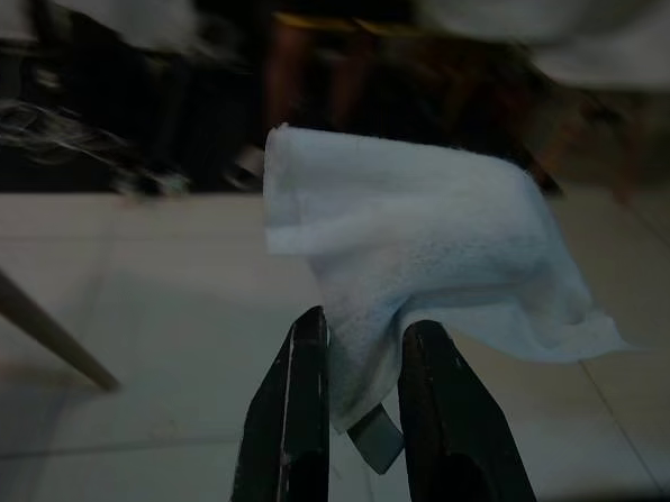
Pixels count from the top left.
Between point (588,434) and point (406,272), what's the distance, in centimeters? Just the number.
99.0

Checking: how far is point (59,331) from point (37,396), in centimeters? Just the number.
20.5

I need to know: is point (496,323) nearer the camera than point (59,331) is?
Yes.

